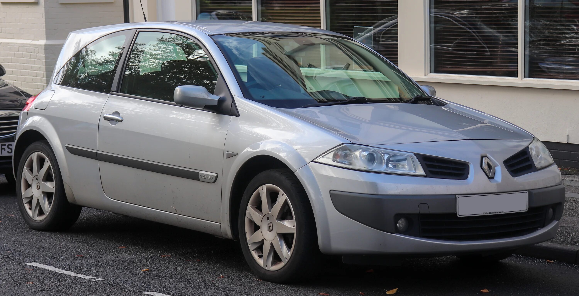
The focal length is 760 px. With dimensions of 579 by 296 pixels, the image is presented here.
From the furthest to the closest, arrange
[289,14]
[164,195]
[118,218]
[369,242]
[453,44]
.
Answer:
[289,14]
[453,44]
[118,218]
[164,195]
[369,242]

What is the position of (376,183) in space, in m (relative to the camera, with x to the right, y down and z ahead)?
(0.47, 0.19, 4.12)

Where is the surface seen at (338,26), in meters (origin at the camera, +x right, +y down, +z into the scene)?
(0.74, -1.83, 11.47)

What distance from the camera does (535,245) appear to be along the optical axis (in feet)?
17.9

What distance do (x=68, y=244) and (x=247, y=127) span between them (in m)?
2.01

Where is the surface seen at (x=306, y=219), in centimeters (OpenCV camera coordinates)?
(10, 41, 436)

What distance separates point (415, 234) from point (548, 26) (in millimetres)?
5837

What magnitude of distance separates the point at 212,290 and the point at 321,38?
7.13 feet

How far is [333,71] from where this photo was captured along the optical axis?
5.39 metres

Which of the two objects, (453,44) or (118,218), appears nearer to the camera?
(118,218)

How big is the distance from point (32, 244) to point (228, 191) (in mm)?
1947

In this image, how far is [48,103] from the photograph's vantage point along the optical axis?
6137 mm

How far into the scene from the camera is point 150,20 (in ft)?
48.4

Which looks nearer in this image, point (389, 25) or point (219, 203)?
point (219, 203)

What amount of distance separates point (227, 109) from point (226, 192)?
53 cm

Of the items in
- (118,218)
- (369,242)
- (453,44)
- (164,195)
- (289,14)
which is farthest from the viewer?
(289,14)

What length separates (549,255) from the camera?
5422 mm

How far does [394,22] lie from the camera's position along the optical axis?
1071 centimetres

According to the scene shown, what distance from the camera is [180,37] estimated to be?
5.45 meters

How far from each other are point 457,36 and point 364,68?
4.76 meters

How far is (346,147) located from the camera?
4250 millimetres

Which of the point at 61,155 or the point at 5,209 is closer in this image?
the point at 61,155

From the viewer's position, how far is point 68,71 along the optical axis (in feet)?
20.4
